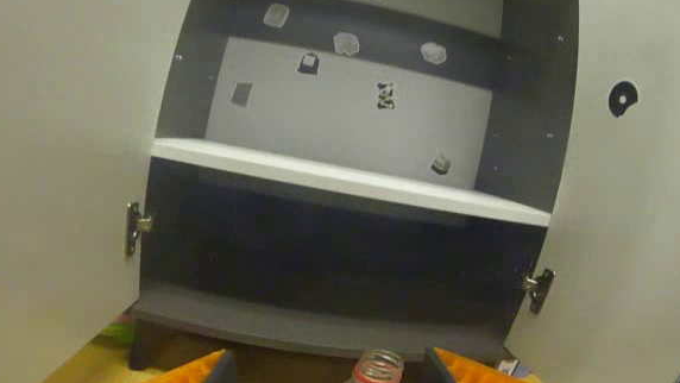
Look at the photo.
Prompt: Tell me the distance between the camera and point (381, 130). Answer in cm.
Response: It's 63.9 cm away.

Prompt: Tell me the distance between the camera and point (451, 2). Answer in cm.
Response: It's 60.6 cm away.

Prompt: Tell me the distance between the camera and point (172, 215). Answer in cm.
Response: It's 45.3 cm away.

Prompt: Tell me the distance between the camera and point (621, 286). Answer in cm.
Response: It's 26.1 cm away.

